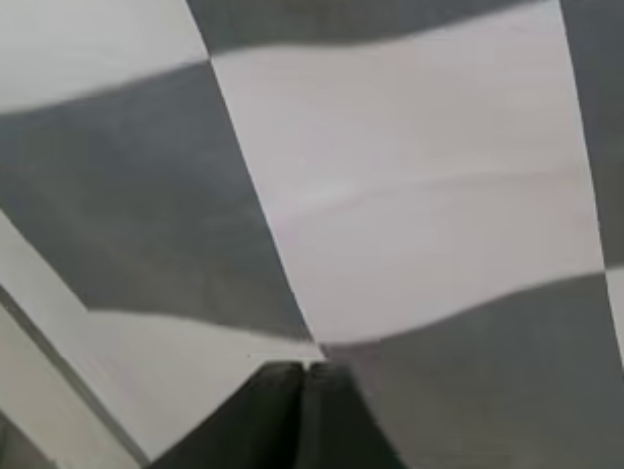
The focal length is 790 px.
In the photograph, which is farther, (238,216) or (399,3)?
(238,216)

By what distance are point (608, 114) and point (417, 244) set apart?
0.119 metres

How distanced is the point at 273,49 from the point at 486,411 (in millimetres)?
257

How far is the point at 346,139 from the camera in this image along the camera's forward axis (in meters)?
0.387

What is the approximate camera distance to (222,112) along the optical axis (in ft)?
1.272

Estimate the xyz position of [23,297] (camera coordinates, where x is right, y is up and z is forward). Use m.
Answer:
(-0.175, -0.038, 0.507)

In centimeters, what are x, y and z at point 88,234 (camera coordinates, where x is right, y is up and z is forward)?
(-12.2, 0.1, 45.2)

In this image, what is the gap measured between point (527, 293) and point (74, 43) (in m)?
0.264

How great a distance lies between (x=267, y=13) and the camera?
0.354 metres

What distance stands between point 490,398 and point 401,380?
0.055 metres

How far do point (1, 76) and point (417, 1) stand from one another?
20.1 cm

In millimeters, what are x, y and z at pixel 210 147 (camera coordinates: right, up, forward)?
(-50, 44, 400)

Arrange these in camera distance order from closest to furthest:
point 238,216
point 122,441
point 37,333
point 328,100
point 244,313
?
point 328,100 < point 238,216 < point 244,313 < point 37,333 < point 122,441

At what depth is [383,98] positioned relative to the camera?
0.371 m

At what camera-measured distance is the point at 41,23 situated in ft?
1.208

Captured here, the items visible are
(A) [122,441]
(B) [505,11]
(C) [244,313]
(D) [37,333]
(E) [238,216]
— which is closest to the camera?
(B) [505,11]

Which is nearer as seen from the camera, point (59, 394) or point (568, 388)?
point (568, 388)

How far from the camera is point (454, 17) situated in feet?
1.123

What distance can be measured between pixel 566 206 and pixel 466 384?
0.443 ft

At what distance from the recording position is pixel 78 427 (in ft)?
1.912

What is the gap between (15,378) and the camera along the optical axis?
1.789ft

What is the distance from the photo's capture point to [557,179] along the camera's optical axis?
38.5 centimetres
